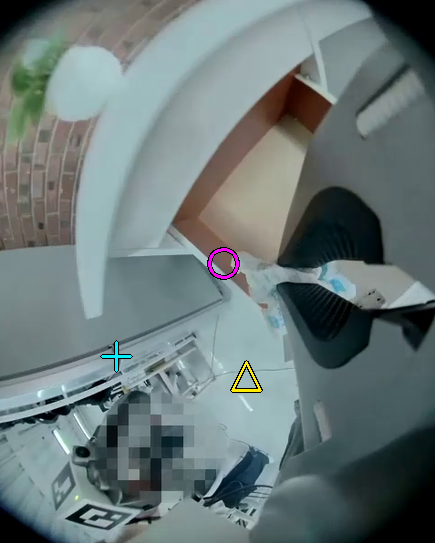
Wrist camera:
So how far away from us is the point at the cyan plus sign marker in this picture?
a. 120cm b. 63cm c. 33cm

c. 33cm

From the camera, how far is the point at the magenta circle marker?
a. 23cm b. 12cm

a. 23cm

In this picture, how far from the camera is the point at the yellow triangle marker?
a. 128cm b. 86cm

b. 86cm

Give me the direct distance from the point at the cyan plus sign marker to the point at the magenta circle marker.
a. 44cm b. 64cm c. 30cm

a. 44cm

